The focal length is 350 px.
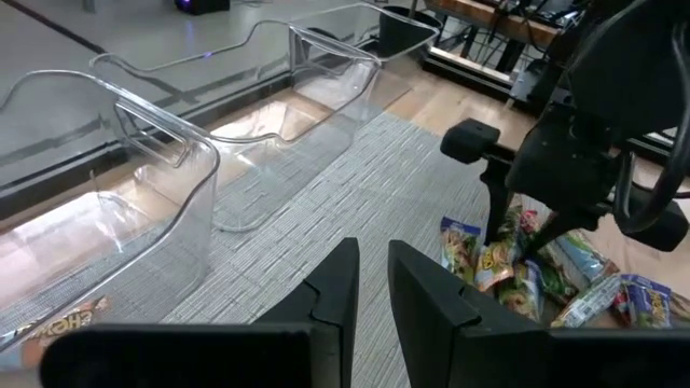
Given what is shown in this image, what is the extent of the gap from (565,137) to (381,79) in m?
0.274

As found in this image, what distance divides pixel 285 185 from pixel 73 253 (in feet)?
0.618

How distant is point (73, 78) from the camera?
261mm

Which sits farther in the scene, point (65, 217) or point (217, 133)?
point (217, 133)

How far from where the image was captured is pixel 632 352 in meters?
0.036

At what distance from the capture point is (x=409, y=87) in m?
0.645

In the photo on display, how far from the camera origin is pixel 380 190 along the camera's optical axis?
40.3 centimetres

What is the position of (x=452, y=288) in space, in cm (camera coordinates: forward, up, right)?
(7.3, -1.9, 2.2)

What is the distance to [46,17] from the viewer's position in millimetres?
2433

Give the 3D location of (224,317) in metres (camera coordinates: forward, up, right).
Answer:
(0.254, -0.088, -0.090)

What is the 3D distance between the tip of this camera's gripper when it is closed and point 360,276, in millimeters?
202

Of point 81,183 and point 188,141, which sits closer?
point 188,141

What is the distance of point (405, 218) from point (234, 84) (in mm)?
294

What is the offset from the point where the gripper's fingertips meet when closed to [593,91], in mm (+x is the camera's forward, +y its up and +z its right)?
(95, 81, 135)

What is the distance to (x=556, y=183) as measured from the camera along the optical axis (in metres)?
0.242

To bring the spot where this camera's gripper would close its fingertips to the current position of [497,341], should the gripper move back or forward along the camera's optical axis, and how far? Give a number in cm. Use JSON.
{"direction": "back", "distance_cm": 6.3}

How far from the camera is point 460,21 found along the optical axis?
5.484 ft

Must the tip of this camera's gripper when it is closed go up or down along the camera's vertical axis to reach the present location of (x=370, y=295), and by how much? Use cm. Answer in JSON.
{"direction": "down", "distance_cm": 6.4}

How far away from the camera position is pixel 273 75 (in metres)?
0.525

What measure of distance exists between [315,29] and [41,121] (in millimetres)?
418

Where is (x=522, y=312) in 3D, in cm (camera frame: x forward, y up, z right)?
(28.7, -9.6, 14.5)

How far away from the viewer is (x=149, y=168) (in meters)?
0.317

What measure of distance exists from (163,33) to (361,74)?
9.283ft

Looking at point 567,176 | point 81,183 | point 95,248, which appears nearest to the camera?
point 567,176

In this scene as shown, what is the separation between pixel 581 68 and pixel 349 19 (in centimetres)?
52.9

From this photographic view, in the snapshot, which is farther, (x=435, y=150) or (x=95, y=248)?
(x=435, y=150)

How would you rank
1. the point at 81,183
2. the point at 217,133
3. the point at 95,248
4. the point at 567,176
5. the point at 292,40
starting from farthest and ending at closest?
the point at 292,40, the point at 217,133, the point at 81,183, the point at 95,248, the point at 567,176
